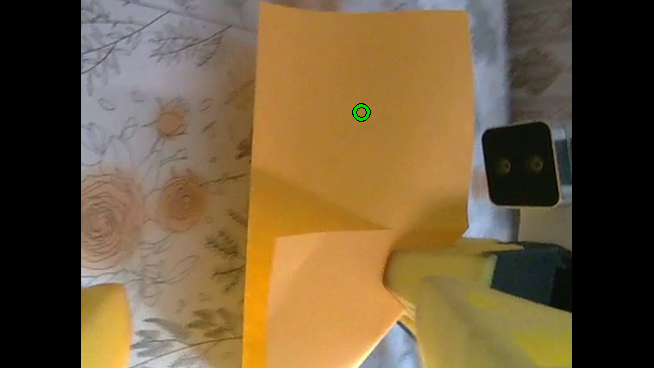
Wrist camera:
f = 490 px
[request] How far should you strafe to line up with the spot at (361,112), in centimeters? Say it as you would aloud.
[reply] right: four centimetres
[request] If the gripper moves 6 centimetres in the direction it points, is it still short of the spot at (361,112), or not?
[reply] yep
